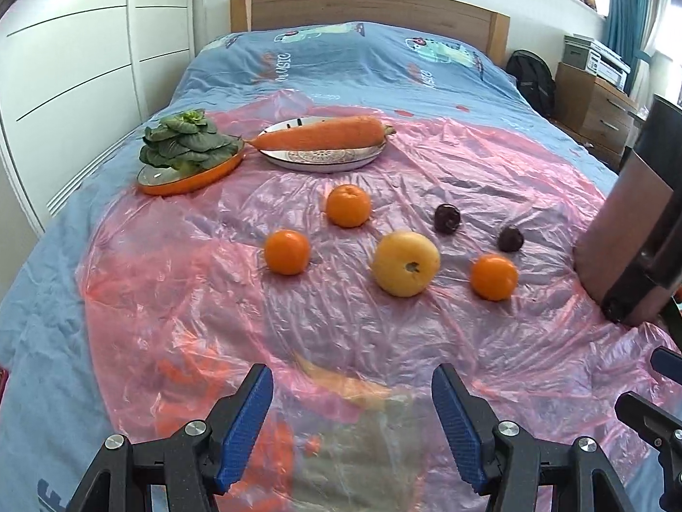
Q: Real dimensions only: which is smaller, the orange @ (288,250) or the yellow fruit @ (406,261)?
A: the orange
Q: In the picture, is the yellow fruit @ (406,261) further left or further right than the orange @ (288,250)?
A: right
